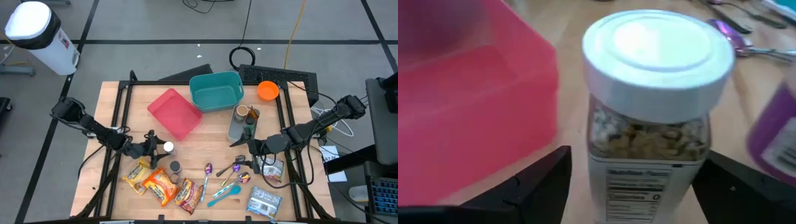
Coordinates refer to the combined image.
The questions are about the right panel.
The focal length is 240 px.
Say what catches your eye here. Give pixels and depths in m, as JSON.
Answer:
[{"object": "white-capped spice jar", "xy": [651, 115], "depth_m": 0.064}]

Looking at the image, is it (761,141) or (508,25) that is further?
(508,25)

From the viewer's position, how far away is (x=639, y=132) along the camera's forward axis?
74mm

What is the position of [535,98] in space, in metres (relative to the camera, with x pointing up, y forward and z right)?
(0.008, 0.141, -0.036)

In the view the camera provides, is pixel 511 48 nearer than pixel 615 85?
No

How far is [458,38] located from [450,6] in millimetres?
32

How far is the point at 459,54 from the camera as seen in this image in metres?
0.265

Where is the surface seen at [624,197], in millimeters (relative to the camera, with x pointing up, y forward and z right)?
(-36, 99, 11)

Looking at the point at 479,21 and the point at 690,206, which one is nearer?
the point at 690,206

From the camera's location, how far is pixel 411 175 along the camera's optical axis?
125mm

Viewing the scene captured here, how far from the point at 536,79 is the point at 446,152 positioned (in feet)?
0.200

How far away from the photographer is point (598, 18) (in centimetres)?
33.4

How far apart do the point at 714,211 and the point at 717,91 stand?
0.046 m

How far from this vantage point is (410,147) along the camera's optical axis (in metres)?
0.114

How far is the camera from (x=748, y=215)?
6.5 cm

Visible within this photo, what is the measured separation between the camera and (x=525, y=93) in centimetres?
13.5

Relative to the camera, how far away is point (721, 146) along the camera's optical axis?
17.8 centimetres

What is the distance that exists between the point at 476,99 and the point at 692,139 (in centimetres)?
10.1
